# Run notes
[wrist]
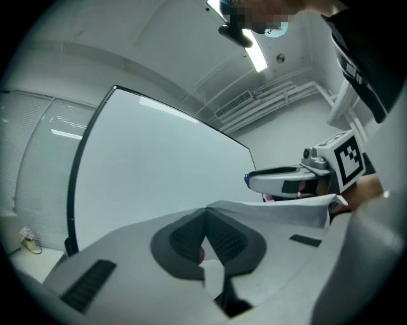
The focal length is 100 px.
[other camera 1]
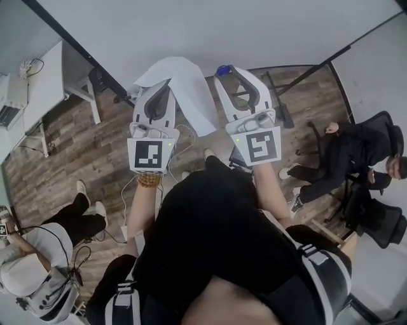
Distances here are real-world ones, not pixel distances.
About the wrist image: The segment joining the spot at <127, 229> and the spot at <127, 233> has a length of 1.0 centimetres.
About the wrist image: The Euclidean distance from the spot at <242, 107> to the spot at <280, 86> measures 99.6 centimetres.
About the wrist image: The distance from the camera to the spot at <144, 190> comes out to 22.2 centimetres.
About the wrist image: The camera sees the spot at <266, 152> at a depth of 208.7 centimetres.
